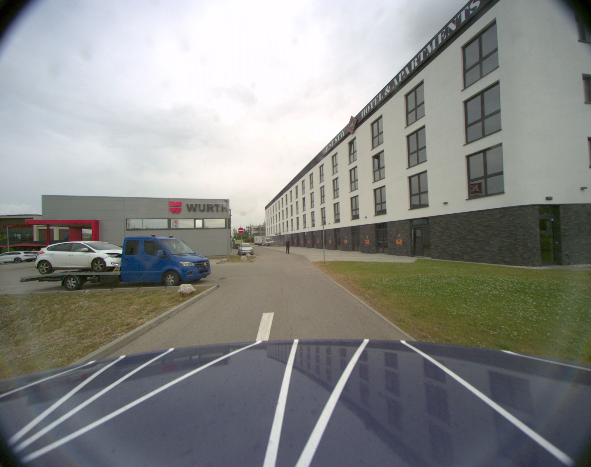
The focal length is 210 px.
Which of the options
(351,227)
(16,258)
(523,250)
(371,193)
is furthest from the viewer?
(16,258)

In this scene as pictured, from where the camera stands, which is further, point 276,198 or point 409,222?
point 276,198

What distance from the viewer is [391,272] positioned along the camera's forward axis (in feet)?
32.5

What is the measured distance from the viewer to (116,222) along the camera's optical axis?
68.5 feet

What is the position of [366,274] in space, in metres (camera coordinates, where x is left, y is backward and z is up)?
(-3.28, -9.77, -1.80)

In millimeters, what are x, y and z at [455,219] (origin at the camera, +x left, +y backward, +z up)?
(-9618, -12548, 981)

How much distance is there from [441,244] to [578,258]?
17.7 ft

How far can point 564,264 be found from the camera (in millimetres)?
9744

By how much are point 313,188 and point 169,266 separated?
91.8ft

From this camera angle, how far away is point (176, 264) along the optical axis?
28.2 ft

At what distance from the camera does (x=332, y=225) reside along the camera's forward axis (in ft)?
91.4

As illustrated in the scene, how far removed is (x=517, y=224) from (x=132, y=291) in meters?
17.6

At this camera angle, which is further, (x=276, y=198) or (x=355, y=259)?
(x=276, y=198)

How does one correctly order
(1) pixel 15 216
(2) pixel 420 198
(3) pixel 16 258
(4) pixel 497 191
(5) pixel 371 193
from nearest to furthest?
(4) pixel 497 191
(2) pixel 420 198
(5) pixel 371 193
(3) pixel 16 258
(1) pixel 15 216

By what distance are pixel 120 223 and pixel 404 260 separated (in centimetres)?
2629

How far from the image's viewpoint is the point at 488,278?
25.3 feet

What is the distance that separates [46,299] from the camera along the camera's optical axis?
8250 mm

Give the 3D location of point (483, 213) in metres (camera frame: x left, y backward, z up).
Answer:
(-10.03, -11.17, 1.22)

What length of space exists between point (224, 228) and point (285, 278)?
1618 centimetres

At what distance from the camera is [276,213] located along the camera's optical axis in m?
63.2

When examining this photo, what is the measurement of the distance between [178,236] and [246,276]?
1505 centimetres

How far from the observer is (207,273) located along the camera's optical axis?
9.83m

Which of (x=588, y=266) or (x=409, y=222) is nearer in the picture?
(x=588, y=266)
